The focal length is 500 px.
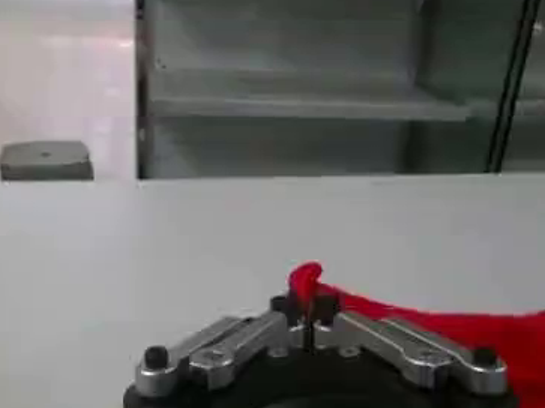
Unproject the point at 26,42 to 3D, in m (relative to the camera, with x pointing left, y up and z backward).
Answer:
(0.794, 0.520, -1.568)

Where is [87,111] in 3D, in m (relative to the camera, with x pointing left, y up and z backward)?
(0.631, 0.316, -1.677)

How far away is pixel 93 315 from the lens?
318 mm

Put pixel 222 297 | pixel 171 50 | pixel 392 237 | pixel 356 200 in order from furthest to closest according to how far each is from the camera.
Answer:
pixel 171 50, pixel 356 200, pixel 392 237, pixel 222 297

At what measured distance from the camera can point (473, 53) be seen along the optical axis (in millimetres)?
1409

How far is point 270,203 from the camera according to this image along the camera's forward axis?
503mm

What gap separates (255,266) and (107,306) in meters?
0.115

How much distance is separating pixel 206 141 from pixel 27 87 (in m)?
0.628

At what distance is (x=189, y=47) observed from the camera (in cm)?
148.4

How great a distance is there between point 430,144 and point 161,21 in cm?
95.0

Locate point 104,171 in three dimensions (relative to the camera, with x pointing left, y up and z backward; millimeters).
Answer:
(602, 117, -1771)

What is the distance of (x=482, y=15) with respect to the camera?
136.6cm

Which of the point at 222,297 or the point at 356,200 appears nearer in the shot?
the point at 222,297

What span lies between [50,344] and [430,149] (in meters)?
1.546

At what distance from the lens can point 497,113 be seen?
4.347 feet

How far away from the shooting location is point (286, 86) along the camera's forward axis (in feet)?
4.701

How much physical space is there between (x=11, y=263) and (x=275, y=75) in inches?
50.45

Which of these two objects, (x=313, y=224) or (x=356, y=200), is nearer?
(x=313, y=224)

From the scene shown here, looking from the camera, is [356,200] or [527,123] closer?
[356,200]

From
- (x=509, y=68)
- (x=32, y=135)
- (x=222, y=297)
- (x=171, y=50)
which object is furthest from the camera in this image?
(x=32, y=135)

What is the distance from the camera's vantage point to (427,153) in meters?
1.675

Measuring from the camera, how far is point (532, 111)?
1.403 meters

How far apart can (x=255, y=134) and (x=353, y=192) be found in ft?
3.589
